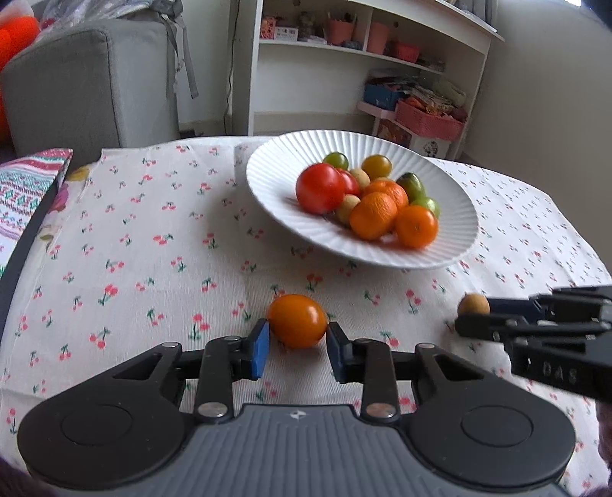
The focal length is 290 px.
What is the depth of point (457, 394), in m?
0.060
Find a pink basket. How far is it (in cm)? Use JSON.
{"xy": [425, 125], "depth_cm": 99.8}
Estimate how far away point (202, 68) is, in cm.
89.5
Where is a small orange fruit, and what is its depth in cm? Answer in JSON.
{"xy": [373, 216], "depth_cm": 19.5}
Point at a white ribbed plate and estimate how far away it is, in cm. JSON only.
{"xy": [275, 166], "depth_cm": 25.0}
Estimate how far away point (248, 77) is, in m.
0.721
